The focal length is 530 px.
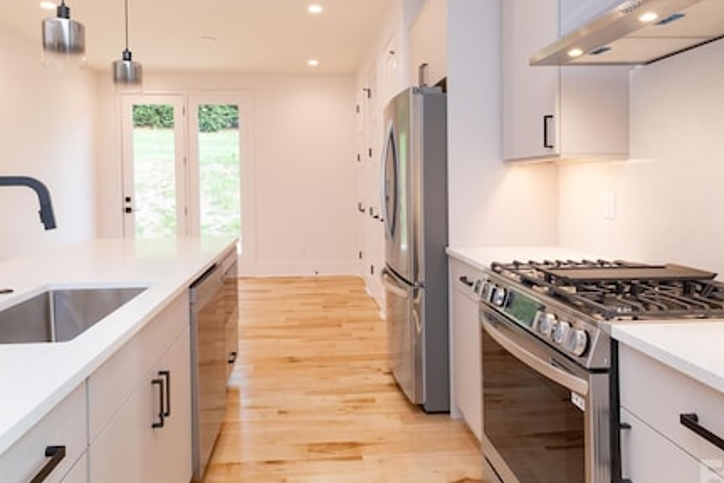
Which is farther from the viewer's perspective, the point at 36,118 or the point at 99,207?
the point at 99,207

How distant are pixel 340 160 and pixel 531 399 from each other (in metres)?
5.49

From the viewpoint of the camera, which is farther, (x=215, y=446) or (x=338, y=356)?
(x=338, y=356)

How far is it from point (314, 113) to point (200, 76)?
153 centimetres

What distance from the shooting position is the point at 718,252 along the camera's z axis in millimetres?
1799

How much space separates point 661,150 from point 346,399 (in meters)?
1.99

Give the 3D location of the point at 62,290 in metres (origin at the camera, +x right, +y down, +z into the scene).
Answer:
(-1.03, 0.17, 1.78)

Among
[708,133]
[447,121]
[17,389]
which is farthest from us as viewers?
[447,121]

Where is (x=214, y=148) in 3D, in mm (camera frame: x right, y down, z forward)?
(-1920, -1213, 6687)

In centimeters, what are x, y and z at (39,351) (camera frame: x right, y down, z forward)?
(-66, 22, 107)

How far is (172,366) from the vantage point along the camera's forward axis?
1744mm

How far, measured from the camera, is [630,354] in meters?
1.25

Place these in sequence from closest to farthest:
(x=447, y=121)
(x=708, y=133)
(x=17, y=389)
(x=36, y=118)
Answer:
(x=17, y=389)
(x=708, y=133)
(x=447, y=121)
(x=36, y=118)

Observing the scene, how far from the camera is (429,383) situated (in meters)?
2.83

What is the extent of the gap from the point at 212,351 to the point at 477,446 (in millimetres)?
1282

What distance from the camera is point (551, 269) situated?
194cm

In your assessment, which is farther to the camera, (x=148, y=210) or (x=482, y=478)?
(x=148, y=210)

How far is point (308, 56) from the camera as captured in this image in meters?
5.77

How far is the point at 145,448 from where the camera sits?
4.84 ft

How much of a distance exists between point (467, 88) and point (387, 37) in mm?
1882

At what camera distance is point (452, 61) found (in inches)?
105

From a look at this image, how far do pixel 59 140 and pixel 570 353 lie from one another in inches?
227

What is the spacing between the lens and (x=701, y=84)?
1812mm
